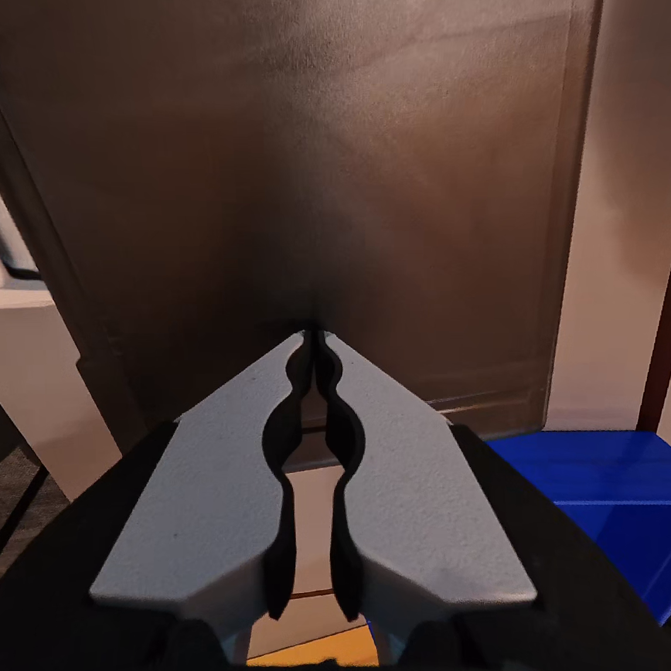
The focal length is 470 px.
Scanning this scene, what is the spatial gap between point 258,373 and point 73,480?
454 mm

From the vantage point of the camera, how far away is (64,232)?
0.134 meters

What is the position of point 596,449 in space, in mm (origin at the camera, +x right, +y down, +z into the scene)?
(235, 108, 437)

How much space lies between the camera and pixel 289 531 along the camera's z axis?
0.242 feet

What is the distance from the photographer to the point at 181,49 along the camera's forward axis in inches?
4.59

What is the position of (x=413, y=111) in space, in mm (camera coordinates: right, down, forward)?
(19, -56, 127)

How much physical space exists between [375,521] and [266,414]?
33 millimetres

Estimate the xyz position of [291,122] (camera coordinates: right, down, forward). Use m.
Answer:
(-0.012, -0.053, 0.126)

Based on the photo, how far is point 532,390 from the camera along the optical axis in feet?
0.568

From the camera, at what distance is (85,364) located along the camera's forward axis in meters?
0.154

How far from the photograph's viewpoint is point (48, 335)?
1.249ft

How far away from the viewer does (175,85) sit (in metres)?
0.120

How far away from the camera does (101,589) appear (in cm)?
6.0

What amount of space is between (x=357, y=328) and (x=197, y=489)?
0.088 m

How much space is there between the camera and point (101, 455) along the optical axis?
0.444 meters
